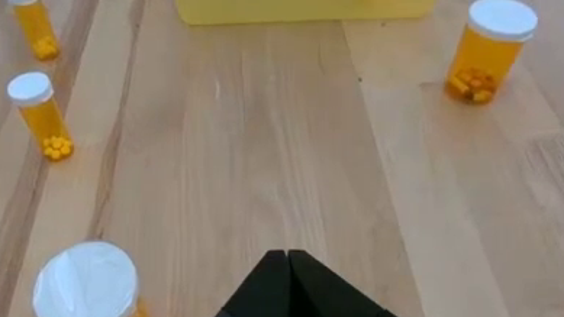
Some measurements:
If grasping right here misses the round white cap at (x=28, y=86), should the retry be further to the right or left in the camera view?
Options: right | left
-> left
Do you disagree or agree: the gripper isn't to the left of the round white cap at (x=28, y=86) in the wrist camera image.
Options: agree | disagree
-> agree
Starting a slow upward pan at the bottom of the picture, which would a viewer see before the other: the round white cap at (x=28, y=86) or the small amber medicine bottle at (x=89, y=310)?
Options: the round white cap | the small amber medicine bottle
-> the small amber medicine bottle
After a pan to centre the small amber medicine bottle at (x=89, y=310) that stops halfway, on which side of centre does the small amber medicine bottle at (x=89, y=310) remain, left or right?
Options: right | left
-> left
Assuming identical actual sizes, which would cover fewer pixels: the round white cap at (x=28, y=86) or the small amber medicine bottle at (x=89, y=310)?
Options: the round white cap | the small amber medicine bottle
-> the round white cap
